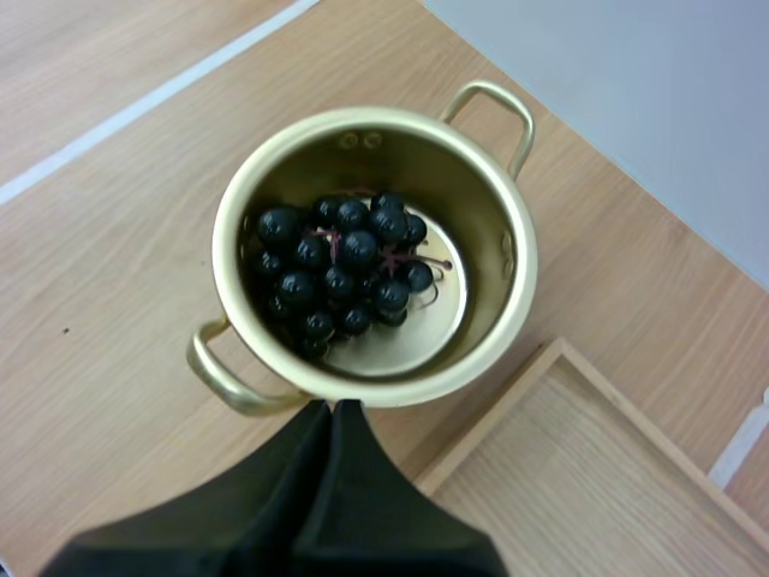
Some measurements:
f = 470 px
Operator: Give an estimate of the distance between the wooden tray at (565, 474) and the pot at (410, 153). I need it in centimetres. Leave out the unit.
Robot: 21
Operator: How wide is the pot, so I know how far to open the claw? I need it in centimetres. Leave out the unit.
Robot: 16
